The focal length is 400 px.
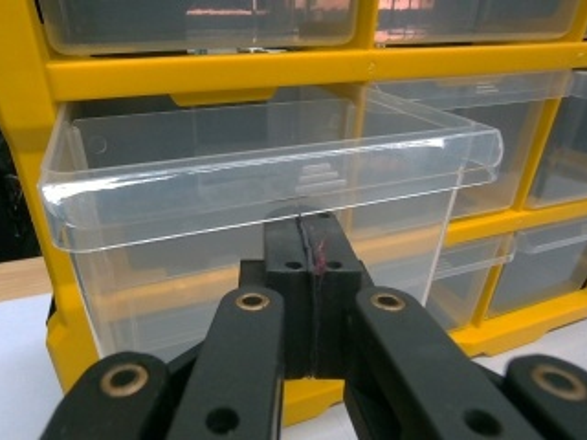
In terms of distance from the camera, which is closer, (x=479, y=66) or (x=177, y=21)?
(x=177, y=21)

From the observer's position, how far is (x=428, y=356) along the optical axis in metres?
0.062

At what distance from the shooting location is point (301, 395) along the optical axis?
24.4 centimetres

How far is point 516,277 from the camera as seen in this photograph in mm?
305

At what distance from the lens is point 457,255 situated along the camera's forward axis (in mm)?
245

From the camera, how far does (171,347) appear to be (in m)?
0.136

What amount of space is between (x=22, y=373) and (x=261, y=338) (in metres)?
0.290

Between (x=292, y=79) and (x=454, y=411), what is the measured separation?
0.129 metres

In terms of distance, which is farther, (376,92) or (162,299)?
(376,92)

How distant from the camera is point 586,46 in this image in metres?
0.209

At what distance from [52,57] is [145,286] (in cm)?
8.1

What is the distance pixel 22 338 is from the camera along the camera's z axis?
0.959 feet

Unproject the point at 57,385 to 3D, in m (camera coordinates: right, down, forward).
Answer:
(-0.163, 0.115, 0.259)

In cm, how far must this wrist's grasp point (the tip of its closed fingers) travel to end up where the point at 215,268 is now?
2.7

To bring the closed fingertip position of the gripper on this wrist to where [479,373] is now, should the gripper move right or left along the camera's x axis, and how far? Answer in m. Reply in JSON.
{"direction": "right", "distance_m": 0.027}

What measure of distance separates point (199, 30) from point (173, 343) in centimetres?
11.0

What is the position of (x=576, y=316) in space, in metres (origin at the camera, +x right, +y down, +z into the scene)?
(0.225, 0.077, 0.337)

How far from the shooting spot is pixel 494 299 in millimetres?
305

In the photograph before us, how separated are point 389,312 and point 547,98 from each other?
189mm

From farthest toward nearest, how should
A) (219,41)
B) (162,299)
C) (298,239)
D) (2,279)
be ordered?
(2,279) → (219,41) → (162,299) → (298,239)

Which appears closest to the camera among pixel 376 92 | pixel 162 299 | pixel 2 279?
pixel 162 299

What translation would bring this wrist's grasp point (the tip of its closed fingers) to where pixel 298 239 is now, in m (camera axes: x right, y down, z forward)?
(0.002, -0.003, -0.016)

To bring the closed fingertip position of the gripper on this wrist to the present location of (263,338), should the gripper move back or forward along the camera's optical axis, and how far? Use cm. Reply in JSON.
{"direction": "back", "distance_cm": 5.0}

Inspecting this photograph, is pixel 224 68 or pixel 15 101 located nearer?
pixel 15 101

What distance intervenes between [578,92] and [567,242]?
0.356ft

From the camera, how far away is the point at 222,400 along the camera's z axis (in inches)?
2.02

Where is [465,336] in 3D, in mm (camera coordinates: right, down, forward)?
(122, 84, 296)
